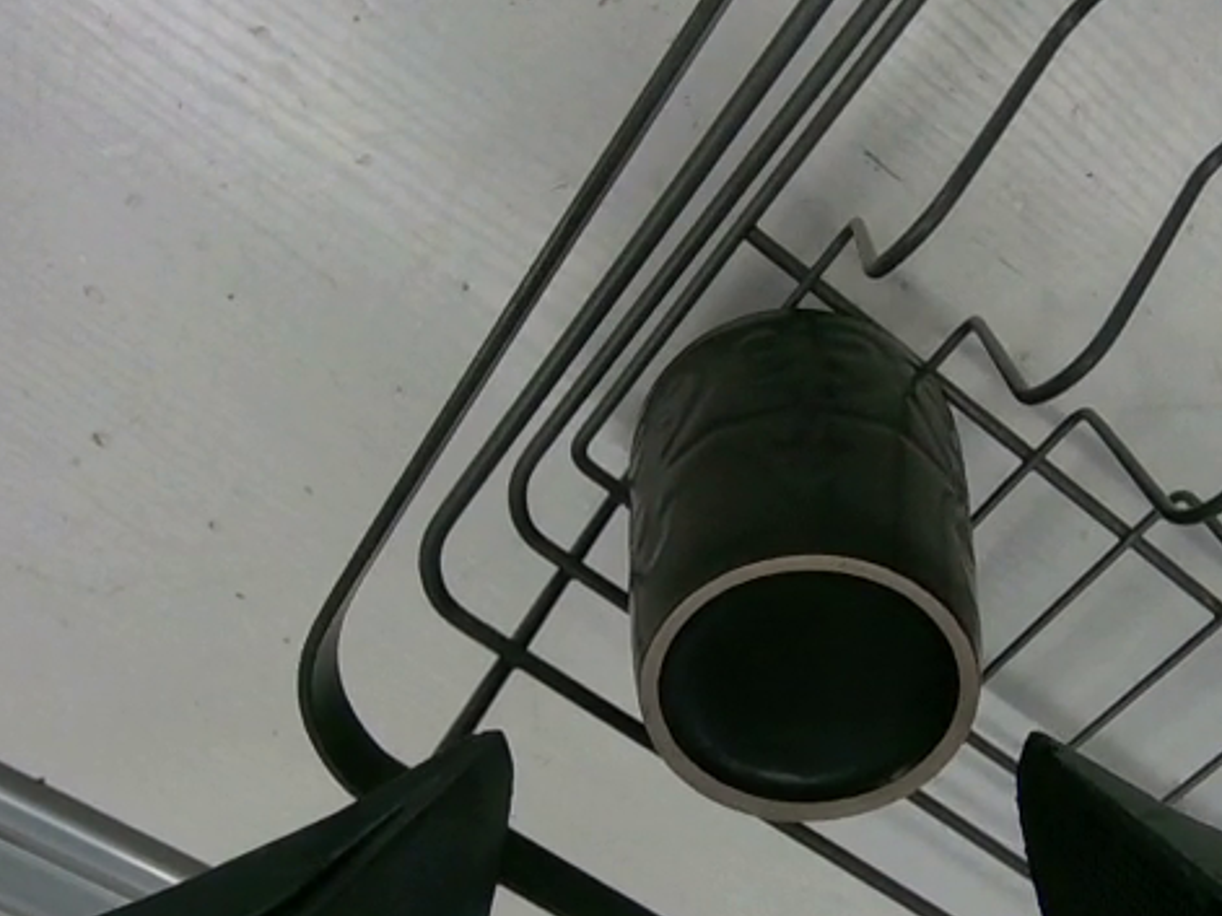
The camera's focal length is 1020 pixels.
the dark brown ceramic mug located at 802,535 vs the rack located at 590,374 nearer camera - the dark brown ceramic mug
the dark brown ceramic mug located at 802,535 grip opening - 2.1 inches
